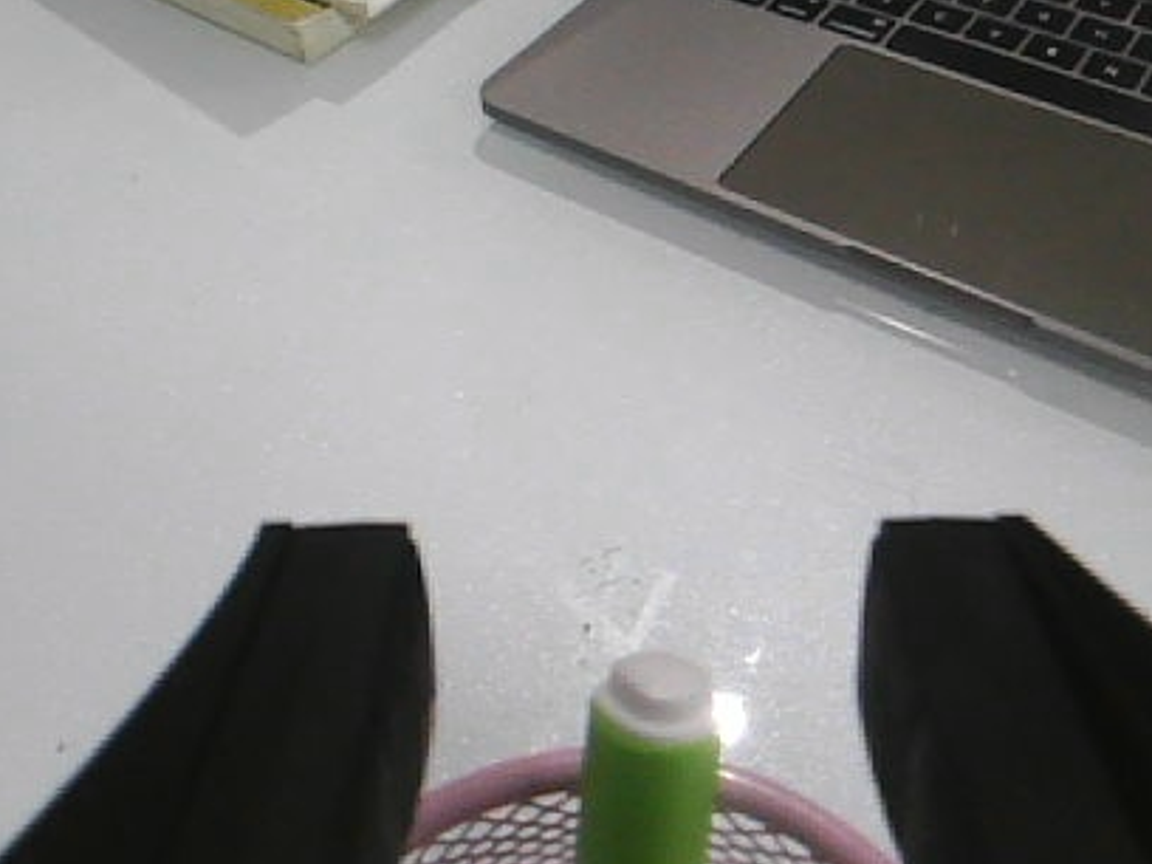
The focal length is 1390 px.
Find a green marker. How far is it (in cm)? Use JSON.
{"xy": [650, 749], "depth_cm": 12.9}
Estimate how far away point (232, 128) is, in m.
0.424
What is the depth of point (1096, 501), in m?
0.323
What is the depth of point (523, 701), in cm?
28.4
